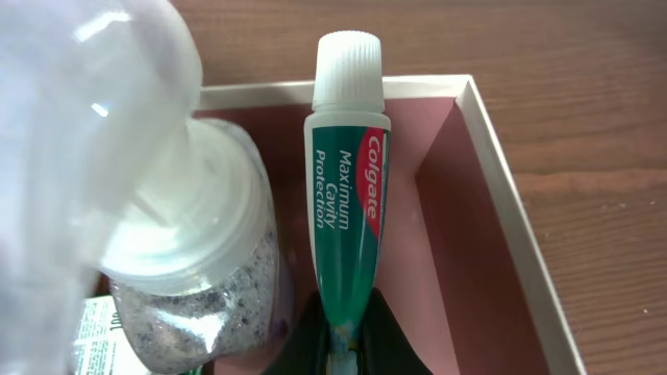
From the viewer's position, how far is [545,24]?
0.972ft

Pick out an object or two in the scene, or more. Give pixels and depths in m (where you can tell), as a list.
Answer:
- clear bottle [198,260]
- Colgate toothpaste tube [349,198]: 0.075 m

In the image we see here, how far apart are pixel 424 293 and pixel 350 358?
139 millimetres

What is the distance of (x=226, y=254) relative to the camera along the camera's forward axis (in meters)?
0.077

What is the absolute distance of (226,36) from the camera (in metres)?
0.270

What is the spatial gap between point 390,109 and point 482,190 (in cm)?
5.1

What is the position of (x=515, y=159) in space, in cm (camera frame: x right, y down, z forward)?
(12.4, -2.0, 23.3)

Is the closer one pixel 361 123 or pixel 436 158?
pixel 361 123

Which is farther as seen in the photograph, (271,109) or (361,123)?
(271,109)

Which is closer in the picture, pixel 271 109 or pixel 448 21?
pixel 271 109

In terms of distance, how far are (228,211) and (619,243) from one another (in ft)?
0.802

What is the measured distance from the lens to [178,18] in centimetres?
26.6

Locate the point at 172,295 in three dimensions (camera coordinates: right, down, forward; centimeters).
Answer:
(-4.0, 2.6, 8.2)

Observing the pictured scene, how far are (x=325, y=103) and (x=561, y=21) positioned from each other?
32.7 centimetres

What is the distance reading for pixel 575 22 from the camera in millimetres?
299

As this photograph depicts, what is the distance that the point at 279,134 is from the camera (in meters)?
0.159

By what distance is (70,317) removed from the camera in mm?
145

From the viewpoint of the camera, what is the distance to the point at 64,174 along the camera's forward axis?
0.281ft
